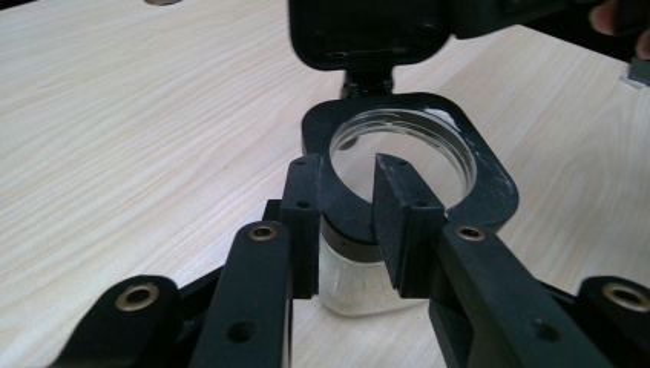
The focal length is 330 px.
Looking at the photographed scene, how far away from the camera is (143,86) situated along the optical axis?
28.3 centimetres

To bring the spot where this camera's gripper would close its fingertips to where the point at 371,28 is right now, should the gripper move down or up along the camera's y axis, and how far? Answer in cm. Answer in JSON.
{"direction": "up", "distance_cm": 6.6}

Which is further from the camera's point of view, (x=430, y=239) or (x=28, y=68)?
(x=28, y=68)

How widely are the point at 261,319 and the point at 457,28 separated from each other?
0.434 ft

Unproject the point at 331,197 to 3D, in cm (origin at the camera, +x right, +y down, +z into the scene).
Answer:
(0.2, 0.4, 10.6)

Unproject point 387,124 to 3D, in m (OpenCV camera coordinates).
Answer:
(0.029, -0.027, 0.154)

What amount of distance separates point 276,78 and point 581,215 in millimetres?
255

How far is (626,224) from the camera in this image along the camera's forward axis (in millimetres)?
215

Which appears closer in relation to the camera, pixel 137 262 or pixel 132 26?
pixel 137 262

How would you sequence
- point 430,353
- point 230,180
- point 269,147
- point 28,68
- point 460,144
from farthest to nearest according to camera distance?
1. point 28,68
2. point 269,147
3. point 230,180
4. point 430,353
5. point 460,144

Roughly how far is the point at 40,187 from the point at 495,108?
1.131 feet

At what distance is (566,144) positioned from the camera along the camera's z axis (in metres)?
0.260

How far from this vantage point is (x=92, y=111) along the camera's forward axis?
261 mm

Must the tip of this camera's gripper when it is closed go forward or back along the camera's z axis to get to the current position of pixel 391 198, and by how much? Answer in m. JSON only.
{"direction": "back", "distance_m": 0.025}

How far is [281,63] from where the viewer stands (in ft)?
1.025

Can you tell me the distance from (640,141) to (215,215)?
1.085 ft

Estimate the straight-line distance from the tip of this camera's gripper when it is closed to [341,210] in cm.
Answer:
1.2

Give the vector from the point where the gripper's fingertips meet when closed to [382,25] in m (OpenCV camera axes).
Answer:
(0.014, -0.067, 0.023)

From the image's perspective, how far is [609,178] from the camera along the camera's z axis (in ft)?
0.785

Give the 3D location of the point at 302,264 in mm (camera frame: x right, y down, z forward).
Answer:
(-5, 19, 80)

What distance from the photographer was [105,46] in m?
0.319

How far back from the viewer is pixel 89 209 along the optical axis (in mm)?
205

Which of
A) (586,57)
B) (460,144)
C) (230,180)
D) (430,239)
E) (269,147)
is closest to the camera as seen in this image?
(430,239)

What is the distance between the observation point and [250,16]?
0.368 metres

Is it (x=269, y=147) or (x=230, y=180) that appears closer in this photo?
(x=230, y=180)

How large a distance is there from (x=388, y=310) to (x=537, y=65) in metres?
0.303
